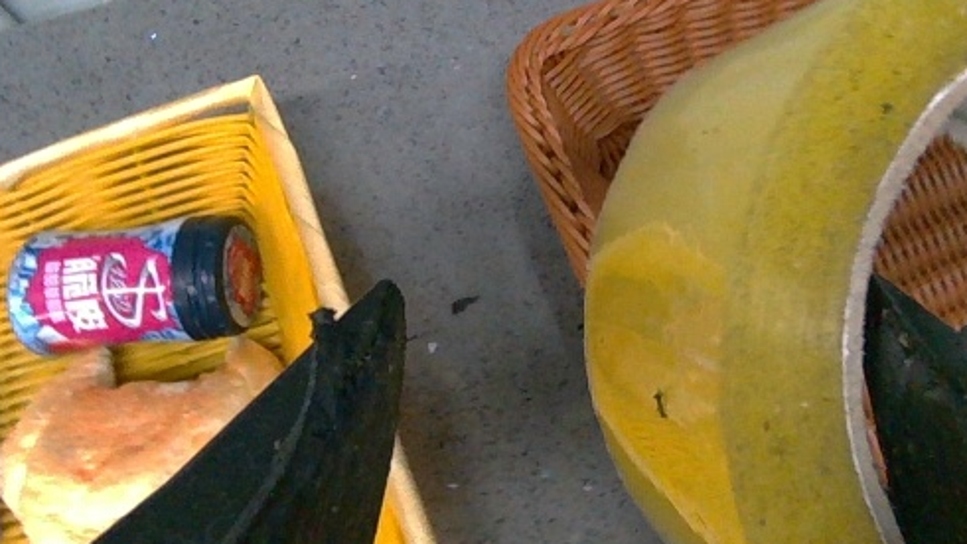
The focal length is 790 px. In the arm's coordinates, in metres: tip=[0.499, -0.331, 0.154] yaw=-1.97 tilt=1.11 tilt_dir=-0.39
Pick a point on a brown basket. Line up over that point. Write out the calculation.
Brown basket: at (589, 73)
Where the gripper would land: (625, 316)
Error right in the picture: about 0.009 m (measured in the arm's xy plane; from this camera angle, the point appears left of the landing spot)
Error up in the picture: about 0.177 m
Picture right, in the arm's axes = (cos(yaw), sin(yaw)) = (cos(-1.97), sin(-1.97)) = (-0.389, -0.921)
Picture up, in the arm's axes = (-sin(yaw), cos(yaw)) = (0.921, -0.389)
Move = error right * picture right + error up * picture up = 0.009 * (-0.389, -0.921) + 0.177 * (0.921, -0.389) = (0.160, -0.077) m
New position = tip + move = (0.499, -0.331) + (0.160, -0.077) = (0.659, -0.408) m
Length of the move = sqrt(0.160^2 + (-0.077)^2) = 0.178 m
Lined up before moving (within 0.02 m)? 0.178 >= 0.02, so no
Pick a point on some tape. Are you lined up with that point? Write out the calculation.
Tape: at (758, 180)
Where the gripper would land: (625, 316)
Error right in the picture: about 0.012 m
Error up in the picture: about 0.004 m
Picture right, in the arm's axes = (cos(yaw), sin(yaw)) = (cos(-1.97), sin(-1.97)) = (-0.389, -0.921)
Picture up, in the arm's axes = (-sin(yaw), cos(yaw)) = (0.921, -0.389)
Move = error right * picture right + error up * picture up = 0.012 * (-0.389, -0.921) + 0.004 * (0.921, -0.389) = (-0.001, -0.013) m
New position = tip + move = (0.499, -0.331) + (-0.001, -0.013) = (0.498, -0.344) m
Length of the move = sqrt((-0.001)^2 + (-0.013)^2) = 0.013 m
Lined up (within 0.02 m)? 0.013 < 0.02, so yes
